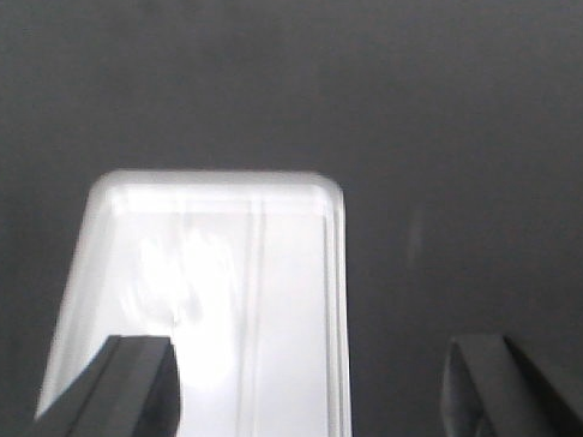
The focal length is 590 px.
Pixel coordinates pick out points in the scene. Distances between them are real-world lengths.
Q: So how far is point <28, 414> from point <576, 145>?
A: Around 0.354m.
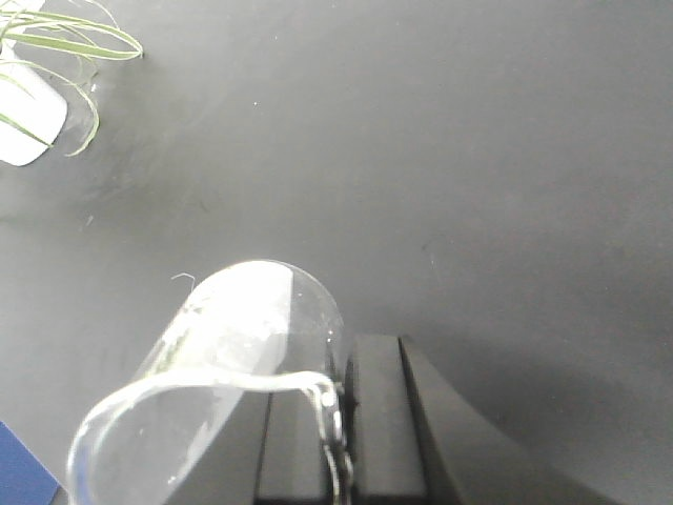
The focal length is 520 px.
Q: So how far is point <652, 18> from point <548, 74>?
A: Around 0.074m.
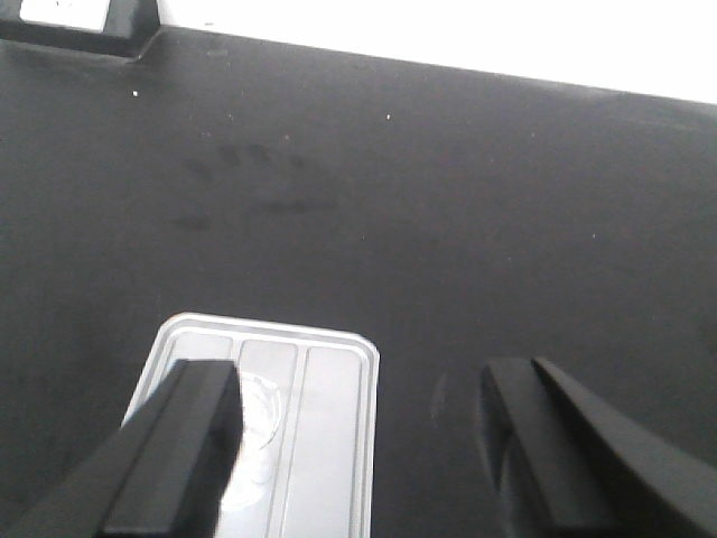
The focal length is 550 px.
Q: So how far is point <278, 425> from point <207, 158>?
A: Around 0.274m.
